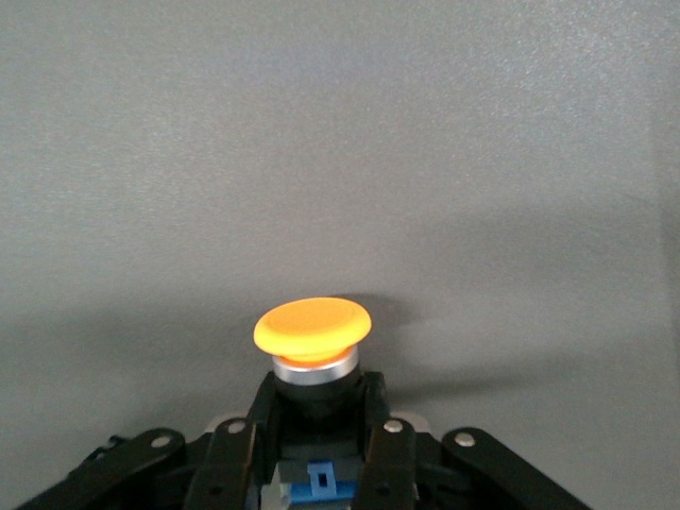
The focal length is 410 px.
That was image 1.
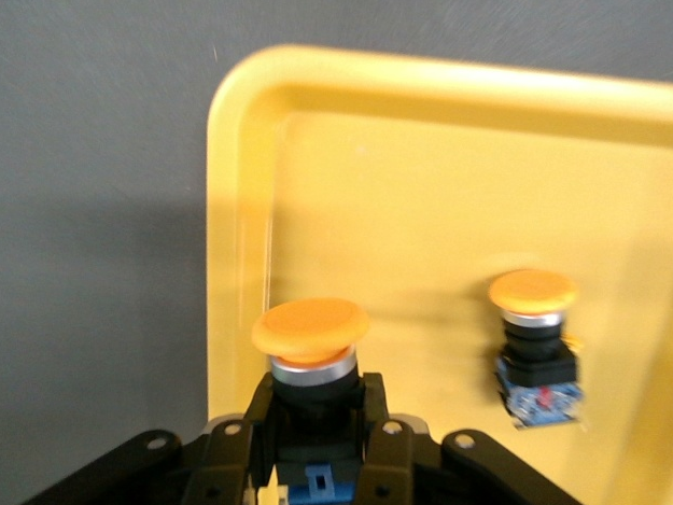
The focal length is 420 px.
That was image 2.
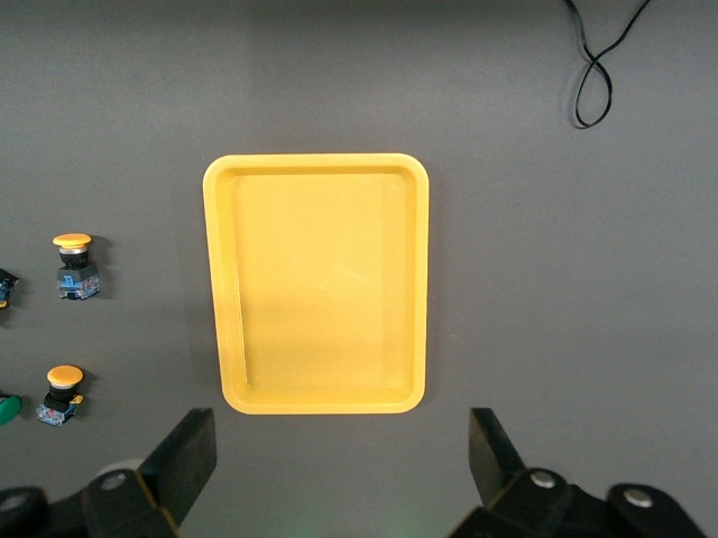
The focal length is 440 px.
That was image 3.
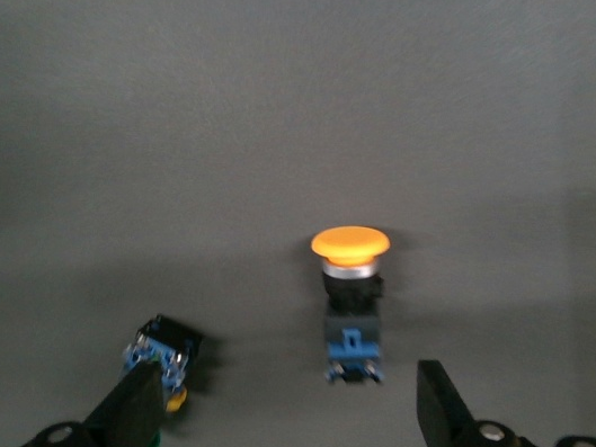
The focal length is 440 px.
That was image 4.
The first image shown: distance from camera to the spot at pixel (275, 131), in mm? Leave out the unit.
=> 159
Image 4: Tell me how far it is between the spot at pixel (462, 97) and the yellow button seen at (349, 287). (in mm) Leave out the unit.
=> 117
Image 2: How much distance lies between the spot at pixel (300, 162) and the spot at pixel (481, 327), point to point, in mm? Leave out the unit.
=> 134
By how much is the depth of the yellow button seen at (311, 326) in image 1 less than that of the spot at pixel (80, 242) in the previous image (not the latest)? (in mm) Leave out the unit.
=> 387
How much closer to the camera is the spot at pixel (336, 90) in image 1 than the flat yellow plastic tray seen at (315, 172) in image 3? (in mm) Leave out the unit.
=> 369
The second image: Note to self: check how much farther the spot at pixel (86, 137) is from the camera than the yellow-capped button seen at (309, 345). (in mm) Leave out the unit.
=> 87
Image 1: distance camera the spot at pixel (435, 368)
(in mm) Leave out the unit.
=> 170
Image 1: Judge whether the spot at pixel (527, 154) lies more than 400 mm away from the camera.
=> No.
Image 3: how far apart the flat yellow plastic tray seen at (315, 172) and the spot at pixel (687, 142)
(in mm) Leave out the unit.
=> 450
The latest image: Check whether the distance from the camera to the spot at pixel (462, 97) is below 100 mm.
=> No.
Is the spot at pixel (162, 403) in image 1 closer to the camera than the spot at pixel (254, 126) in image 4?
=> Yes.
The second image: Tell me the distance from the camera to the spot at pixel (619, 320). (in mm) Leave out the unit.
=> 225
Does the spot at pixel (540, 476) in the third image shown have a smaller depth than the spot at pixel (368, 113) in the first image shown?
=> Yes.
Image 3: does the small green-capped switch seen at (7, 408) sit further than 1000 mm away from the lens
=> No.
